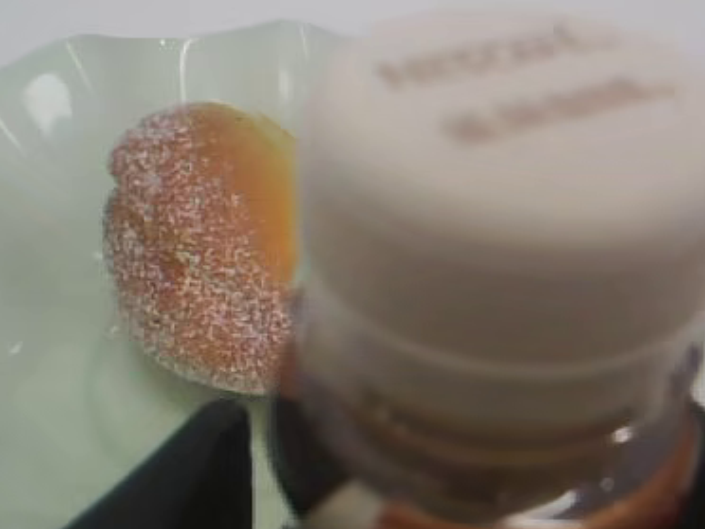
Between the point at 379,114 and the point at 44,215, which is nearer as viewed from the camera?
the point at 379,114

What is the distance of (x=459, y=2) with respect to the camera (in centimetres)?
48.0

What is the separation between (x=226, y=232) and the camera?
0.231 meters

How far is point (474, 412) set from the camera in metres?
0.066

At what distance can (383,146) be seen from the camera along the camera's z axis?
0.061 m

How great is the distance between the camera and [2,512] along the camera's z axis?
0.207 m

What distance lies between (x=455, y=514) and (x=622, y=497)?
0.013 m

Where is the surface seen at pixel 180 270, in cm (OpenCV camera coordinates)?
(-4.2, 0.1, 23.4)

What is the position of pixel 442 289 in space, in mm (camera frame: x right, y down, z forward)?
(6, 2, 60)

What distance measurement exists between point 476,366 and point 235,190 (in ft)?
0.588

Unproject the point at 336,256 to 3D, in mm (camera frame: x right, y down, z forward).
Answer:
(-1, -1, 65)

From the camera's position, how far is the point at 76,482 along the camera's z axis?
235mm

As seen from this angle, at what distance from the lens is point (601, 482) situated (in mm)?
71

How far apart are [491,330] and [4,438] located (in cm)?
20.0

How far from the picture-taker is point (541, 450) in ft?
0.224

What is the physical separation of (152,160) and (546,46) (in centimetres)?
18.9

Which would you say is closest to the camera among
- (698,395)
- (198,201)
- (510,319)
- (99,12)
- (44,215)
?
(510,319)

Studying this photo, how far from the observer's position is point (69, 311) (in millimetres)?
283

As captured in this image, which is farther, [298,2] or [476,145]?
[298,2]

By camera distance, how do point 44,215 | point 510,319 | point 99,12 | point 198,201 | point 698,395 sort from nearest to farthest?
point 510,319 < point 198,201 < point 698,395 < point 44,215 < point 99,12
